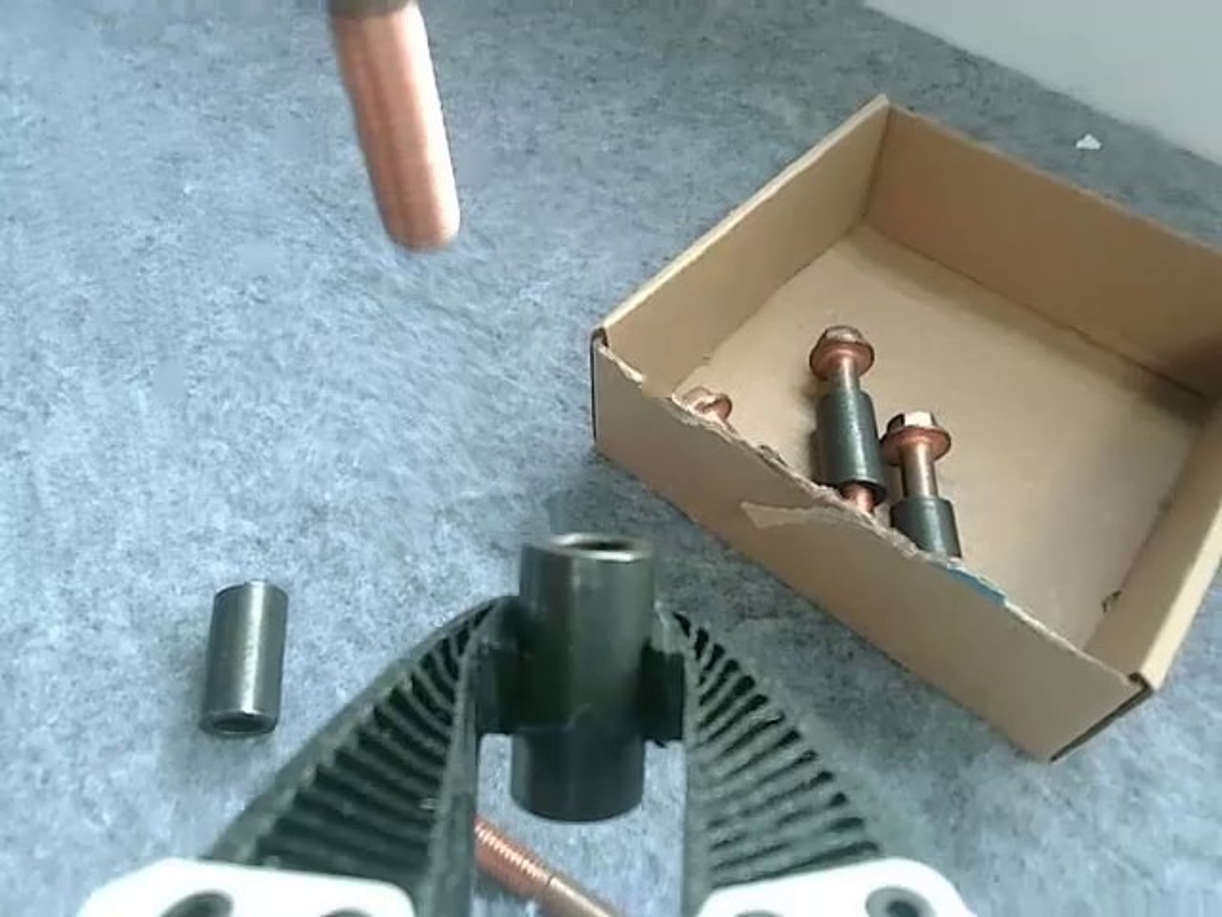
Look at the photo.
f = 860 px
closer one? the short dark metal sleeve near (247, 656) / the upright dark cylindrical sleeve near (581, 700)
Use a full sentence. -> Of the two, the short dark metal sleeve near (247, 656) and the upright dark cylindrical sleeve near (581, 700), the one nearest the camera is the upright dark cylindrical sleeve.
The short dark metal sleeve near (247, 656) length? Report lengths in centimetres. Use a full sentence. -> The length of the short dark metal sleeve near (247, 656) is about 3.8 centimetres.
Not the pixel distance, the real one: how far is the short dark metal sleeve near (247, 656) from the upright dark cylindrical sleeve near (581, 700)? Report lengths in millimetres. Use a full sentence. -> The distance of the short dark metal sleeve near (247, 656) from the upright dark cylindrical sleeve near (581, 700) is about 131 millimetres.
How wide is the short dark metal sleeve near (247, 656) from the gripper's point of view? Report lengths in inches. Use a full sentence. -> The span of the short dark metal sleeve near (247, 656) from edge to edge is 0.7 inches.
